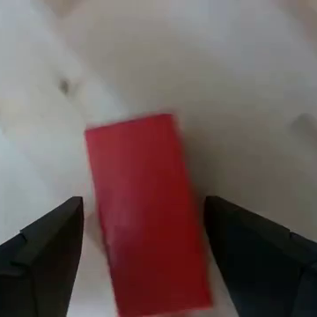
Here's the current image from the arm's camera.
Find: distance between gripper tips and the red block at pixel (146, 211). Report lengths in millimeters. The gap between the jaw tips and the red block at pixel (146, 211) is about 25 millimeters.
